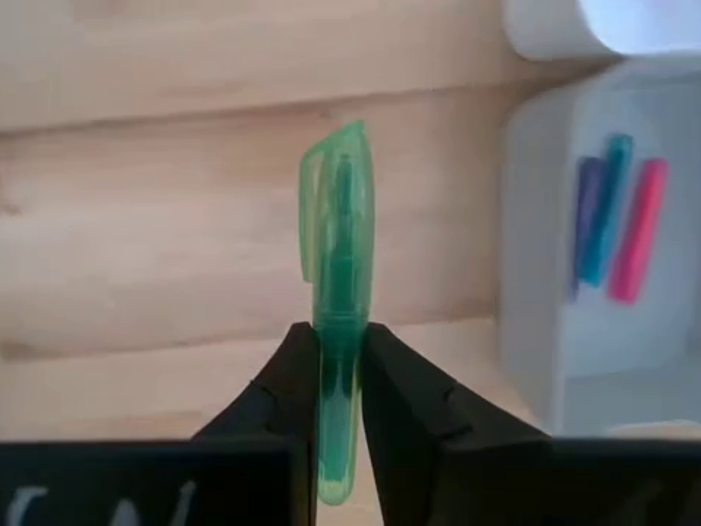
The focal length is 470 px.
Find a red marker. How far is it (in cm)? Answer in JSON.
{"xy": [631, 268], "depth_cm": 28.2}
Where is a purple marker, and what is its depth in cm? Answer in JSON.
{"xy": [592, 165], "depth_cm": 26.6}
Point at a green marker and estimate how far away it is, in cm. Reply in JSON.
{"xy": [335, 219], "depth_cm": 8.9}
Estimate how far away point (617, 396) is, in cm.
29.1
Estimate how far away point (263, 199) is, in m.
0.271
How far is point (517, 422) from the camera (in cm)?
6.2
